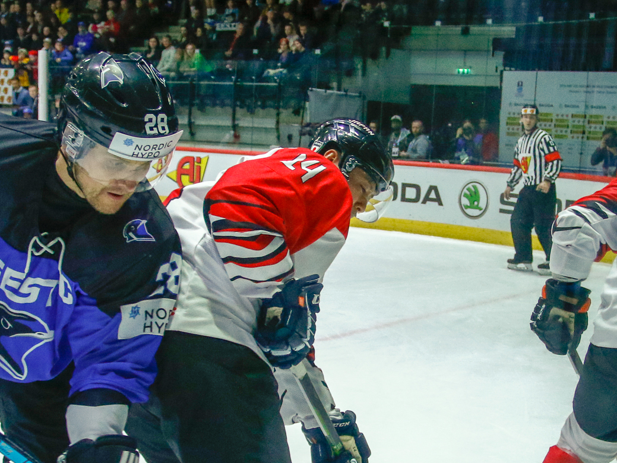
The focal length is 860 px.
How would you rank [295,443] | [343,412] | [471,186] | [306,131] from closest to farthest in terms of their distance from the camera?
[343,412] → [295,443] → [471,186] → [306,131]

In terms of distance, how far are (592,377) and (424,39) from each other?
716cm

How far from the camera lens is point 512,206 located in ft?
23.9

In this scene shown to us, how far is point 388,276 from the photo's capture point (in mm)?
5839

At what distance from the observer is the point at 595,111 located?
5557mm

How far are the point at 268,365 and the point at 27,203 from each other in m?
0.49

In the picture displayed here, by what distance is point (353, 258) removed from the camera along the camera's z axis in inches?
258

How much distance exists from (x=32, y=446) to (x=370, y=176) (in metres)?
0.86

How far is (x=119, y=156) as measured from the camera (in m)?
1.35

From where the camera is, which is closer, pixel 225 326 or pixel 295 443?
pixel 225 326

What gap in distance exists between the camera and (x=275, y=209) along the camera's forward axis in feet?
4.84

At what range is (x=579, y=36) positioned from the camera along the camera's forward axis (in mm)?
5768

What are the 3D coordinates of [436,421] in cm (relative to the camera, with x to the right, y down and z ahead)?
(46, 68, 301)

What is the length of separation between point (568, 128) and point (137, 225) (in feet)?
16.9

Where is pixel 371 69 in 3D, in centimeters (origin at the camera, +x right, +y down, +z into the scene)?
(68, -171, 923)

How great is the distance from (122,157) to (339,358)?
8.41 feet

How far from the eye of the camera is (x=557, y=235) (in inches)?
79.6

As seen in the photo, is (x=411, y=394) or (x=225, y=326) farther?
(x=411, y=394)

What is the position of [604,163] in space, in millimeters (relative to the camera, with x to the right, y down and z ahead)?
(1922, -440, 5516)

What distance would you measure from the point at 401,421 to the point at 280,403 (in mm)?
1557

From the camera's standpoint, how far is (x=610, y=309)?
1816 millimetres

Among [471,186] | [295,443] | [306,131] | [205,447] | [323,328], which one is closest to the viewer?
[205,447]

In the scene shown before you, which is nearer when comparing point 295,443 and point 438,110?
point 295,443
